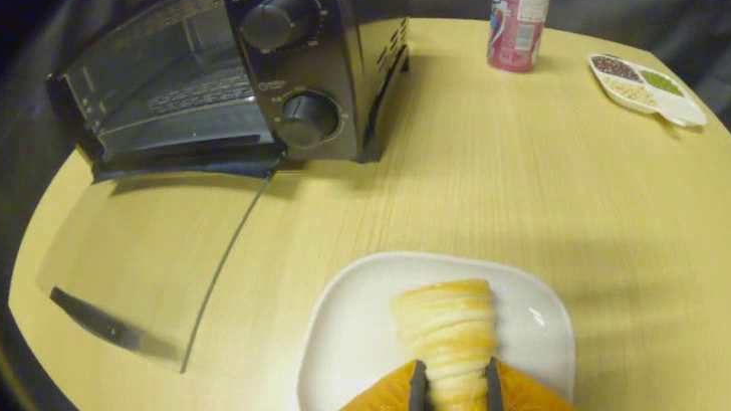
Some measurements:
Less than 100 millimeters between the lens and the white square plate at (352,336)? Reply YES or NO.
NO.

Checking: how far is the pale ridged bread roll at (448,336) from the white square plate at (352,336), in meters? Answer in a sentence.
The distance of the pale ridged bread roll at (448,336) from the white square plate at (352,336) is about 0.061 meters.

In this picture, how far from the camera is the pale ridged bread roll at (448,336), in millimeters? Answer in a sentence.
In this image, the depth of the pale ridged bread roll at (448,336) is roughly 134 millimeters.

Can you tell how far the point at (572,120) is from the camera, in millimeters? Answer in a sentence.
The distance from the camera to the point at (572,120) is 276 millimeters.

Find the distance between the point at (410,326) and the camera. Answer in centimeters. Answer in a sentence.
The depth of the point at (410,326) is 14.7 centimeters.

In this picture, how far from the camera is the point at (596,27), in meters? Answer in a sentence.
The z-distance from the camera to the point at (596,27) is 0.437 meters.

